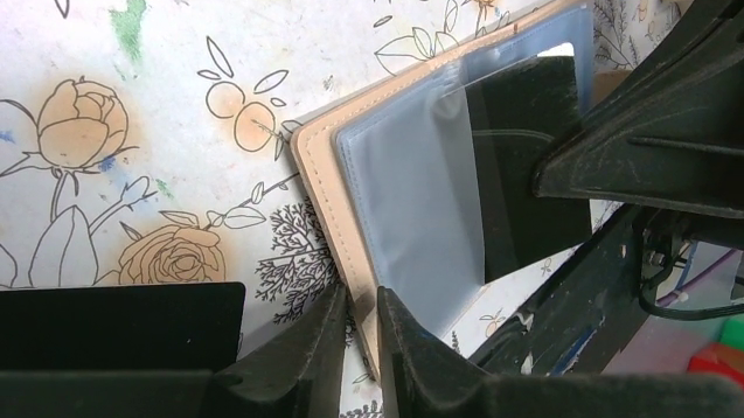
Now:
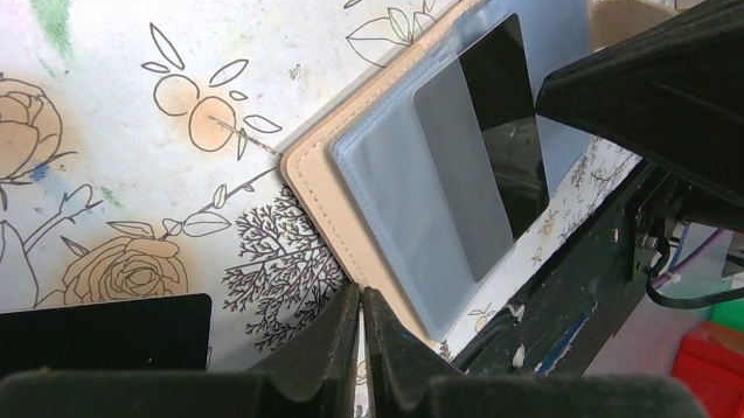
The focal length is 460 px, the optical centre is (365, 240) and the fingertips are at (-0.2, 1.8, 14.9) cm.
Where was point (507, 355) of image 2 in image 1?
[516, 363]
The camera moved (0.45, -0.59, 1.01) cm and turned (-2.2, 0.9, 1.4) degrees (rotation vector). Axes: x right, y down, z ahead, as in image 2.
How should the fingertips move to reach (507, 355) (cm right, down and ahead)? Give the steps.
Match in image 1: (516, 363)
Lens distortion: small
With the camera's turn undone = (516, 363) rotated by (2.2, -0.9, -1.4) degrees = (509, 340)
Disparity in y = 340 − 355 = -15 px
Pixels from centre = 340 − 240 = 100 px
Depth = (focal length × move down − pixels from centre × move ahead) / disparity = (460 × (-0.59) − 100 × 1.01) / (-15) = (-271.4 − 101) / (-15) = -372.4 / (-15) = 24.8 cm
Right of the camera = (x − centre x) × depth / focal length = (507 − 365) × 24.8 / 460 = 7.7 cm
Down from the camera = (y − centre y) × depth / focal length = (355 − 240) × 24.8 / 460 = 6.2 cm
From the fingertips = (right, down, depth) − fingertips = (7.7, 6.2, 24.8) − (-0.2, 1.8, 14.9) = (7.9, 4.4, 9.9) cm
Would closing now pinch that exact spot? no
